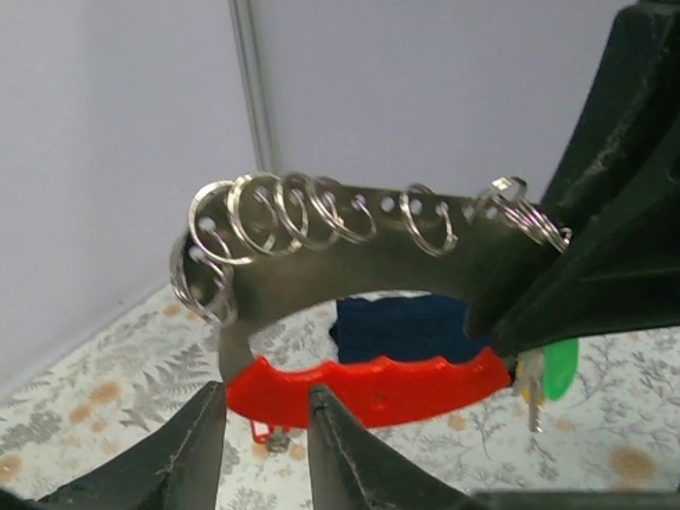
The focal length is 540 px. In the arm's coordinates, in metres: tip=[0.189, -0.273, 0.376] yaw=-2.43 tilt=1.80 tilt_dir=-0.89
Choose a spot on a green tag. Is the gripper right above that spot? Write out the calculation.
Green tag: pixel (561, 356)
Going straight down, the gripper lands: below the picture
Gap right in the picture ~ 0.117 m
Gap up in the picture ~ 0.060 m
Picture right, in the arm's axes = (cos(yaw), sin(yaw)) = (cos(-2.43), sin(-2.43)) = (-0.757, -0.653)
Picture up, in the arm's axes = (-sin(yaw), cos(yaw)) = (0.653, -0.757)
Move = gap right * picture right + gap up * picture up = 0.117 * (-0.757, -0.653) + 0.060 * (0.653, -0.757) = (-0.049, -0.122) m
New position = tip + move = (0.189, -0.273) + (-0.049, -0.122) = (0.140, -0.395) m
Distance to move = sqrt((-0.049)**2 + (-0.122)**2) = 0.131 m
Lined up (within 0.02 m)? 0.131 >= 0.02, so no
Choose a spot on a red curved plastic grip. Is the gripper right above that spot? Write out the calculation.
Red curved plastic grip: pixel (385, 391)
Going straight down, the gripper lands: below the picture
Gap right in the picture ~ 0.040 m
Gap up in the picture ~ 0.033 m
Picture right, in the arm's axes = (cos(yaw), sin(yaw)) = (cos(-2.43), sin(-2.43)) = (-0.757, -0.653)
Picture up, in the arm's axes = (-sin(yaw), cos(yaw)) = (0.653, -0.757)
Move = gap right * picture right + gap up * picture up = 0.040 * (-0.757, -0.653) + 0.033 * (0.653, -0.757) = (-0.009, -0.051) m
New position = tip + move = (0.189, -0.273) + (-0.009, -0.051) = (0.180, -0.324) m
Distance to move = sqrt((-0.009)**2 + (-0.051)**2) = 0.052 m
Lined up (within 0.02 m)? 0.052 >= 0.02, so no
